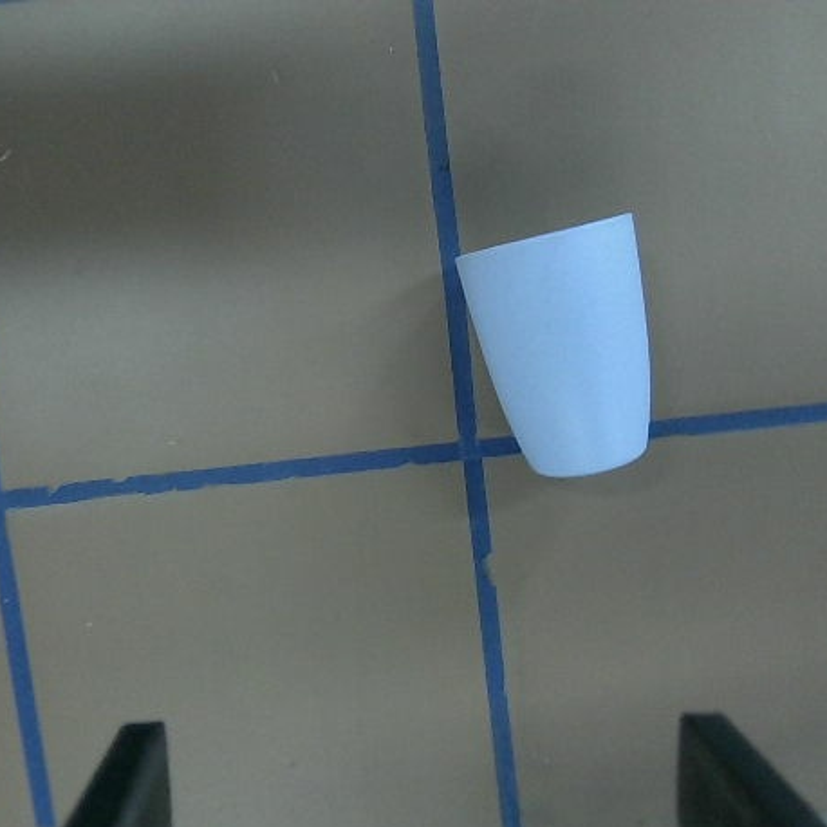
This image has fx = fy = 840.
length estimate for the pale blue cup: 4.1 in
